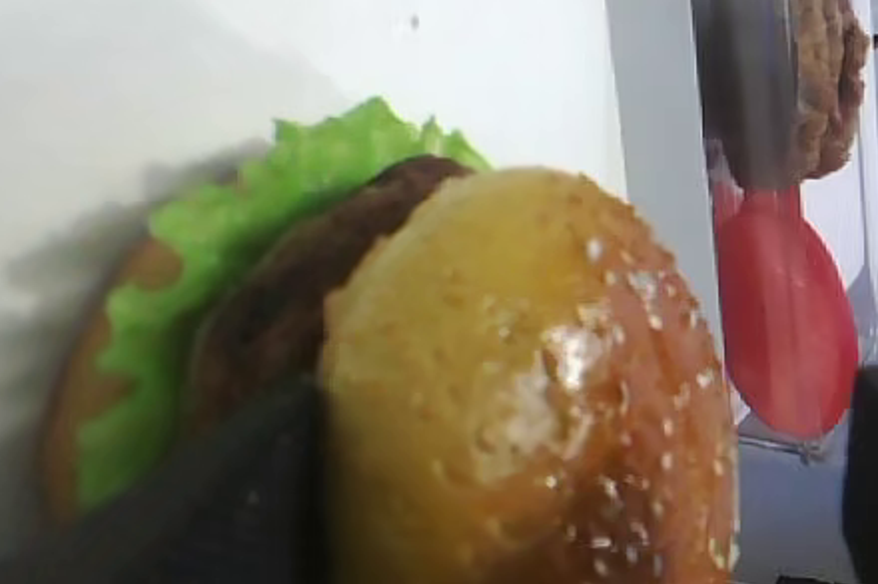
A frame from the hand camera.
The planar move that aligns the end effector with the smooth bun seen at column 531, row 431 is 0.006 m to the left and 0.016 m up.
